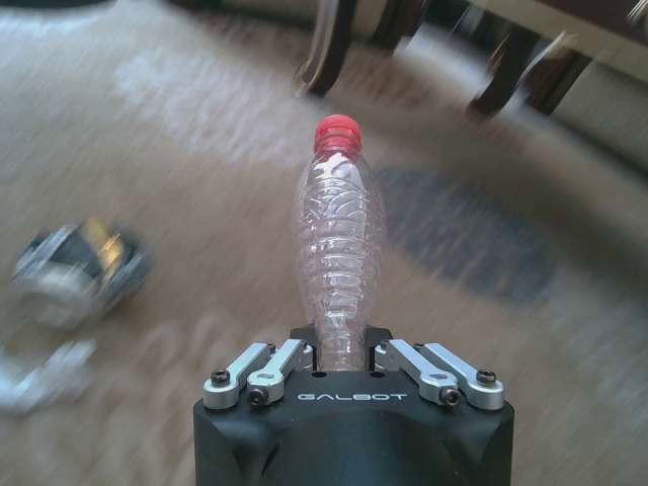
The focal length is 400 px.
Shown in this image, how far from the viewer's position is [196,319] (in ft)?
1.334

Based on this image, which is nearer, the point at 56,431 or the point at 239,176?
the point at 56,431

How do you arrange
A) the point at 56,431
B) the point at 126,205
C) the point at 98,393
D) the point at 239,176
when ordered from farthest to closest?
the point at 239,176
the point at 126,205
the point at 98,393
the point at 56,431

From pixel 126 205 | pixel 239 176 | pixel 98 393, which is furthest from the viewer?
pixel 239 176

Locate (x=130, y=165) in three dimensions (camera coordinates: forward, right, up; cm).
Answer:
(56.0, -26.6, 11.4)

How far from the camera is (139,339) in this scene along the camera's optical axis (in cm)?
37.2

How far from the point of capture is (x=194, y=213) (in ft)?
1.737

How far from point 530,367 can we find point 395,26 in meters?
1.441

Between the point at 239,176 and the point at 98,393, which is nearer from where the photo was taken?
the point at 98,393

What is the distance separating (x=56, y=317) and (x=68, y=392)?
71 millimetres

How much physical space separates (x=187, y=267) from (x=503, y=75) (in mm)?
1262

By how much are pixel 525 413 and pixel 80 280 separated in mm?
484

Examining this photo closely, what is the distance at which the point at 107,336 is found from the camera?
0.363m

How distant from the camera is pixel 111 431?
0.307 meters

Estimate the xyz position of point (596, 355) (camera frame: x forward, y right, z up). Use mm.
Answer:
(573, 408, -161)

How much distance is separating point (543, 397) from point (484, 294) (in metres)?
0.162

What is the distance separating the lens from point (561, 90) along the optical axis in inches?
65.14

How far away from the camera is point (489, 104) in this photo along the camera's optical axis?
134.2cm

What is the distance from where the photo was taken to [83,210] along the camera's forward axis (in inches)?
18.40

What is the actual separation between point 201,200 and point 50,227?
0.605 ft

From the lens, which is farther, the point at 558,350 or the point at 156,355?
the point at 558,350

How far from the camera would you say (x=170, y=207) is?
522 millimetres

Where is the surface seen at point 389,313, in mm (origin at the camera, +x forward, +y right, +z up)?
(496, 89, -85)
